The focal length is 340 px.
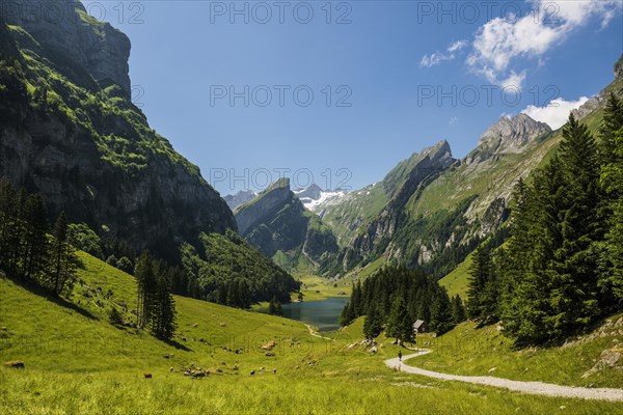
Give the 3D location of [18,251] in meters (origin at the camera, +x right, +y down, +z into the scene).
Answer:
(-59.81, 9.00, 69.12)

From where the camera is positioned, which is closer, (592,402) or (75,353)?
(592,402)

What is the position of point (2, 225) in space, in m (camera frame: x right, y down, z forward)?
(-65.21, 3.84, 71.56)

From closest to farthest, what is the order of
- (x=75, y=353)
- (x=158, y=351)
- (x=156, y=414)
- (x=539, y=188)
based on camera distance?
(x=156, y=414) → (x=539, y=188) → (x=75, y=353) → (x=158, y=351)

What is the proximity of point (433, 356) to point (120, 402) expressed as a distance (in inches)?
2035

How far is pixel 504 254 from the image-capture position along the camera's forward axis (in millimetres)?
63469

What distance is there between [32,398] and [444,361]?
4779cm

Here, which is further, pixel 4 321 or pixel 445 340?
pixel 445 340

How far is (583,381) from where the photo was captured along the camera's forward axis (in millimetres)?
22891

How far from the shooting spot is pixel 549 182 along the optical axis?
113 feet

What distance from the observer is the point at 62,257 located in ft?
244

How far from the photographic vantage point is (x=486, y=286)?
72.1 m

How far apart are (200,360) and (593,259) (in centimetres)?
6869

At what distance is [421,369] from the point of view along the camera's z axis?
43.5 m

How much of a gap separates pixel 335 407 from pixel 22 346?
52.1 meters

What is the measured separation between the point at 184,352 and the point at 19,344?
32.3m

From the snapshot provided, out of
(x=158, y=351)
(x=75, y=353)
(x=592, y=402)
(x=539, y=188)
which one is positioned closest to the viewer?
(x=592, y=402)

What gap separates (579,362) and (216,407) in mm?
26909

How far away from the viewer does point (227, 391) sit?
1670 cm

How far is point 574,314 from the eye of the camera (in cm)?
3070

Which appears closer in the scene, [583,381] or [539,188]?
[583,381]

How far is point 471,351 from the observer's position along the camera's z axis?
4881 centimetres

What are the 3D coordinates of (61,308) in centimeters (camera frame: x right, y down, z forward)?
(-4604, 1866, 6250)
